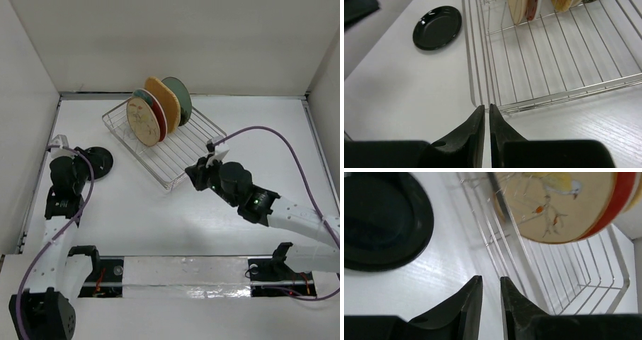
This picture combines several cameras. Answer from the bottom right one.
The sideways correction needed to align the end effector with the black plate at (x=370, y=224) is 0.148 m to the left.
Projected onto the approach axis, the distance from the fingertips to the black plate at (x=370, y=224) comes to 0.108 m.
